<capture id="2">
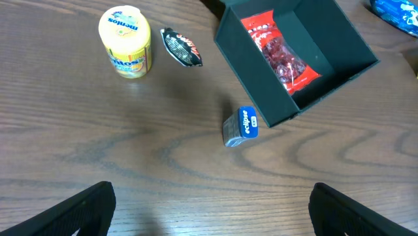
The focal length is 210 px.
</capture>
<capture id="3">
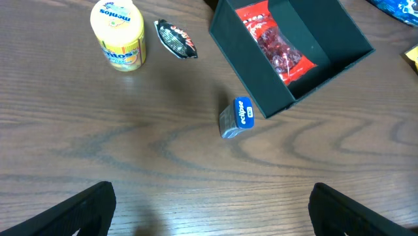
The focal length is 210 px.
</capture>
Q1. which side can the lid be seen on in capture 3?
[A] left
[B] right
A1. A

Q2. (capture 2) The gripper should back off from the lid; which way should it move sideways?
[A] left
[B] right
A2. B

